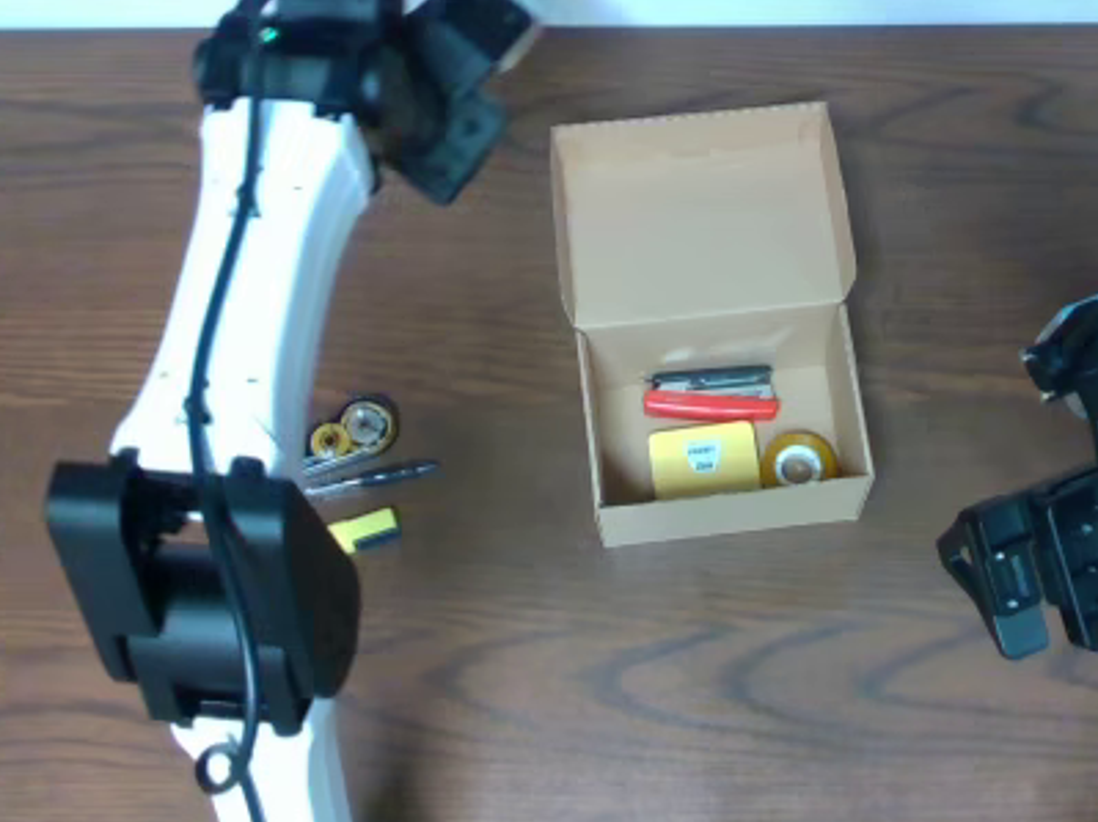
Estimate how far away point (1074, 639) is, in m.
0.49
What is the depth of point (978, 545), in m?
0.50
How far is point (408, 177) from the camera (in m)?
0.75
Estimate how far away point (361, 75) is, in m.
0.57
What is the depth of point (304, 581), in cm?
50.4
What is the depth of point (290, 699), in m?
0.53
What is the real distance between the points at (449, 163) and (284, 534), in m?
0.34
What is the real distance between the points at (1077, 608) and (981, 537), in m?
0.05
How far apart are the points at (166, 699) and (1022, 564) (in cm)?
36.3
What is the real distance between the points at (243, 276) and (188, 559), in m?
0.12
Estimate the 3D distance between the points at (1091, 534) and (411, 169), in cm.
46.7
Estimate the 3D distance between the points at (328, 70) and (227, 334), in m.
0.14
